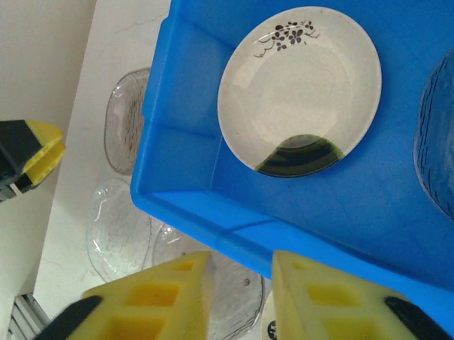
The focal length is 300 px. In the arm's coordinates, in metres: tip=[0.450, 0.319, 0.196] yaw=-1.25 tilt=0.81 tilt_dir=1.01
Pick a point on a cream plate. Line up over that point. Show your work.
Cream plate: pixel (299, 94)
Spot straight below the gripper: (361, 225)
Gap right in the picture ≈ -0.047 m
Gap up in the picture ≈ 0.115 m
Picture right, in the arm's axes = (cos(yaw), sin(yaw)) = (cos(-1.25), sin(-1.25)) = (0.315, -0.949)
Picture up, in the arm's axes = (-sin(yaw), cos(yaw)) = (0.949, 0.315)
Move = gap right × picture right + gap up × picture up = -0.047 × (0.315, -0.949) + 0.115 × (0.949, 0.315) = (0.094, 0.081) m
Target = tip + move = (0.450, 0.319) + (0.094, 0.081) = (0.544, 0.400) m
Length of the move = √(0.094² + 0.081²) = 0.124 m
Lined up to begin with (within 0.02 m)? 0.124 ≥ 0.02, so no
